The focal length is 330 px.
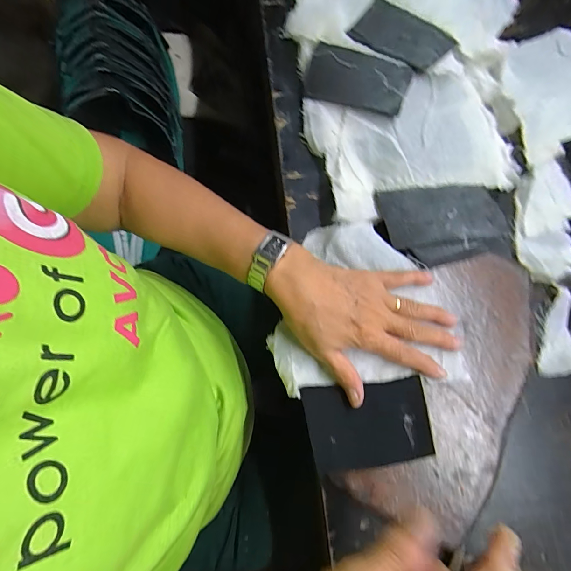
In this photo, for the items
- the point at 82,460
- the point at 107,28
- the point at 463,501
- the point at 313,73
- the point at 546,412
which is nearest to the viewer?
the point at 82,460

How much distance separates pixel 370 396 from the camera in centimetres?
30.1

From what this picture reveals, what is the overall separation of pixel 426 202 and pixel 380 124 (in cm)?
10.4

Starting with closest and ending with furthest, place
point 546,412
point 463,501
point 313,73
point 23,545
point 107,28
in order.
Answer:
point 23,545, point 463,501, point 546,412, point 313,73, point 107,28

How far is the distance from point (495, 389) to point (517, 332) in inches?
2.33

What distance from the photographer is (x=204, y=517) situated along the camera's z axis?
0.318 m

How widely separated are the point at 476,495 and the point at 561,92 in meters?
0.425

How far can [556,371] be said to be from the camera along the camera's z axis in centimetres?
32.0

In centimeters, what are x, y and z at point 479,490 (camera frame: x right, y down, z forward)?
(17.3, 18.2, 28.6)

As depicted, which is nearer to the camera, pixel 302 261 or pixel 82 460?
pixel 82 460

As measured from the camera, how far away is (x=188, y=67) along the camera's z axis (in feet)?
2.316

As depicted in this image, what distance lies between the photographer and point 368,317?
29.3 centimetres

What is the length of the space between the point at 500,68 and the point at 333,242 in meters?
0.281

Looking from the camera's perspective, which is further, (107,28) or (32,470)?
(107,28)

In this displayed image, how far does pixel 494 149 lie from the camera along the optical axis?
1.185 ft

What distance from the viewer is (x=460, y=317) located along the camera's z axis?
12.73 inches

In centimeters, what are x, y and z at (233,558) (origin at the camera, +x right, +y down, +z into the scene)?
(-6.0, 31.7, 37.0)

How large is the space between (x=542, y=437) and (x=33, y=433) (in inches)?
16.22

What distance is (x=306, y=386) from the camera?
11.83 inches

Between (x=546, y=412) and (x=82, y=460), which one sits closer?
(x=82, y=460)

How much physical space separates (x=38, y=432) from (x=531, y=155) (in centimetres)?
47.7

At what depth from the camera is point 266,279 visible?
290 mm

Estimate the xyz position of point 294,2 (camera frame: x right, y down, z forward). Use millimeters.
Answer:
(11, -359, 443)
